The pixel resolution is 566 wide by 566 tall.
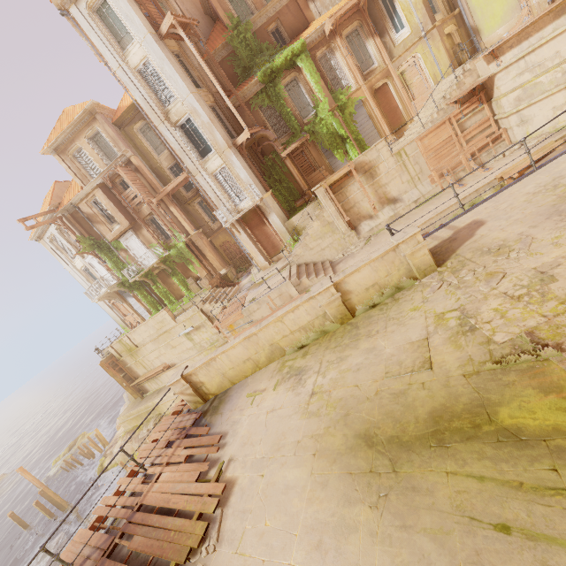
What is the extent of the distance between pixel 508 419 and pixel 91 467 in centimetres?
4041

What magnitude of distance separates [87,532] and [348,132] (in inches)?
933

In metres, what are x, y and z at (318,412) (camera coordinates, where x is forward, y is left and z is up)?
(5.44, -0.69, -2.49)

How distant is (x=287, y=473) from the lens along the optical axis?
4727 millimetres

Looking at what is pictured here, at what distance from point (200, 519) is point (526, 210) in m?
9.48

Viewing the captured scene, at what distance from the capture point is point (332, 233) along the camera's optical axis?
1844cm

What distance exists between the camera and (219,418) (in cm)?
745

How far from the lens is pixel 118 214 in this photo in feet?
81.4

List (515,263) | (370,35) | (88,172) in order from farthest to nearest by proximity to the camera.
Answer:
(88,172), (370,35), (515,263)

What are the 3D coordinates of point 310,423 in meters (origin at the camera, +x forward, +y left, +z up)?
(5.34, -0.53, -2.65)

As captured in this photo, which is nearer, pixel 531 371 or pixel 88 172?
pixel 531 371

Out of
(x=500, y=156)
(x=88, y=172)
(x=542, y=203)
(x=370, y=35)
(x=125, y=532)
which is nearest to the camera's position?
(x=125, y=532)

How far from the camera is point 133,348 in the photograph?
24531 millimetres

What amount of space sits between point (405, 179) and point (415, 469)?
17.1 m

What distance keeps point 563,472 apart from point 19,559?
39.4 meters

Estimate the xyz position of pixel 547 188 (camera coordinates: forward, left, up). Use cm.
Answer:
(688, -644, 229)

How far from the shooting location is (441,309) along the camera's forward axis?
571cm

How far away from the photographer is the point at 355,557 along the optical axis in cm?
322

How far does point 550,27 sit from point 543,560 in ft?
62.9

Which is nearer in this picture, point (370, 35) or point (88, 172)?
point (370, 35)

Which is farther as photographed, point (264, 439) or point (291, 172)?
point (291, 172)

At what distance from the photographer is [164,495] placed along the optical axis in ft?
19.8

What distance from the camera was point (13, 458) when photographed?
6012 centimetres
